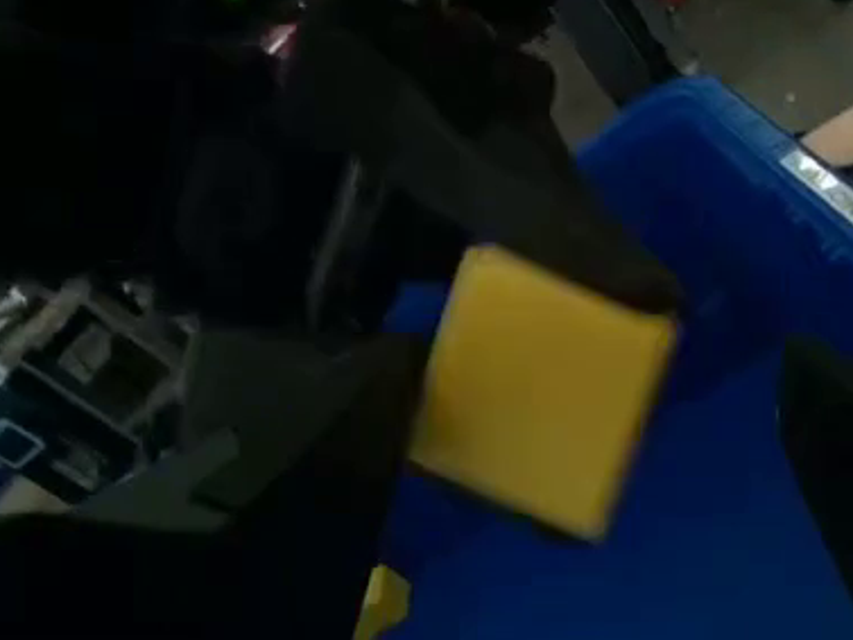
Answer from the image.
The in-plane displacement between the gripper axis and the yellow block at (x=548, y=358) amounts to 0.008 metres to the left and 0.002 metres up.
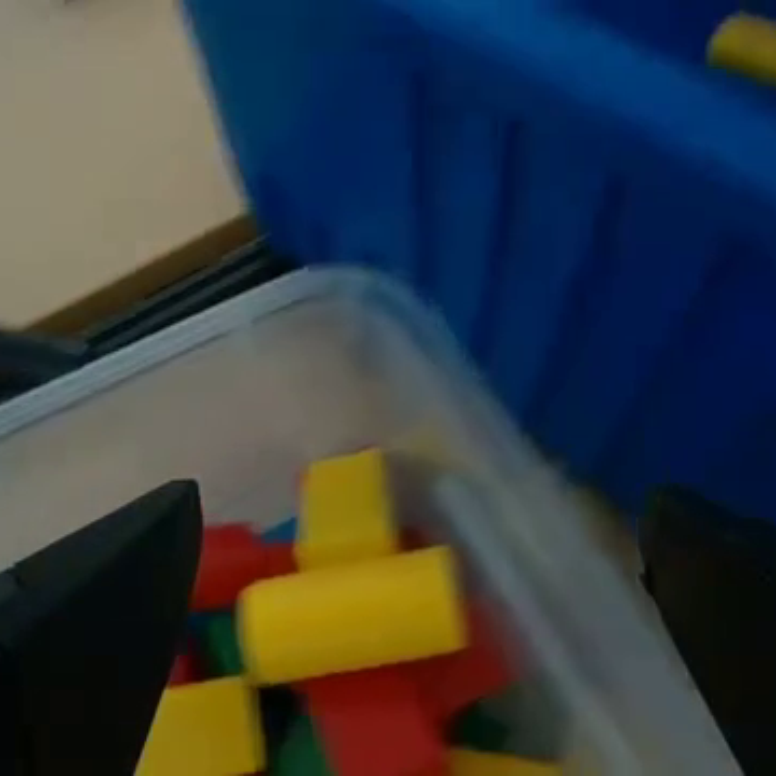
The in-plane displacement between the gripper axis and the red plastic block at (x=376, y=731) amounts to 0.007 metres to the left and 0.103 metres down.
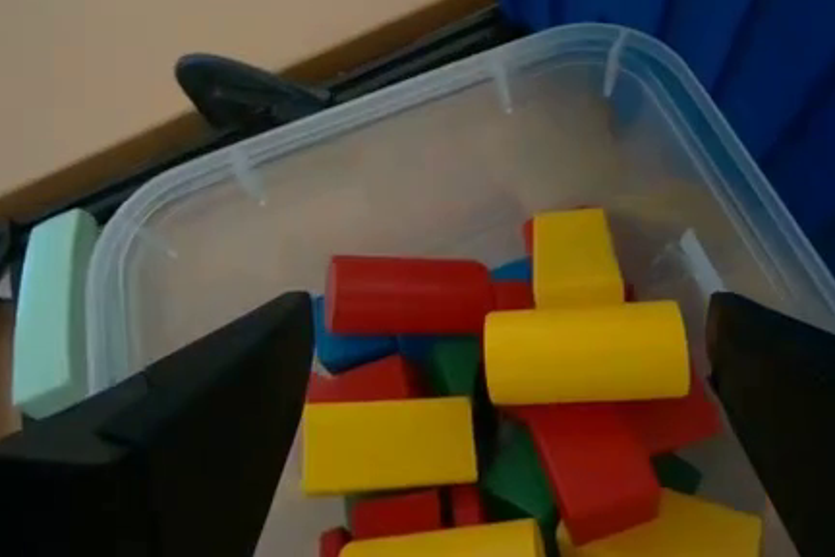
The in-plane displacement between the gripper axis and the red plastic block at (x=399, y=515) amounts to 0.031 metres to the left and 0.108 metres down.
